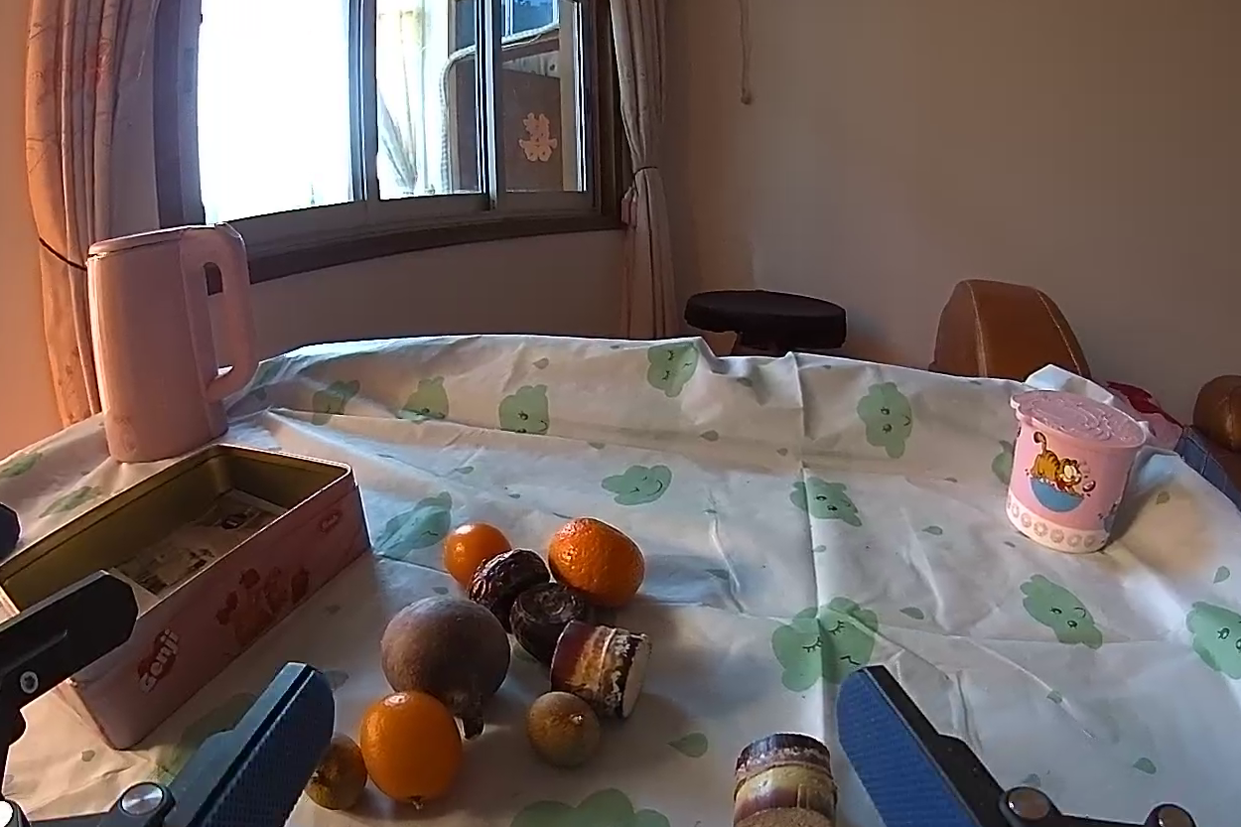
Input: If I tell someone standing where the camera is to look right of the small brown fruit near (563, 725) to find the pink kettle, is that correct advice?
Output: No.
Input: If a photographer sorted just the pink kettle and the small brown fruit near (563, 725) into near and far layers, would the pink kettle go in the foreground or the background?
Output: The background.
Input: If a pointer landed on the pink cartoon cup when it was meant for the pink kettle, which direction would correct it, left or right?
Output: Left.
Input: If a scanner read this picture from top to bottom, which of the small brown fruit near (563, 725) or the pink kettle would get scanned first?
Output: The pink kettle.
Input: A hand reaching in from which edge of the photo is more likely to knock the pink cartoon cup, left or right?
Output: Right.
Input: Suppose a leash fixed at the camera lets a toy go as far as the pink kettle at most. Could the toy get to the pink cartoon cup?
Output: Yes.
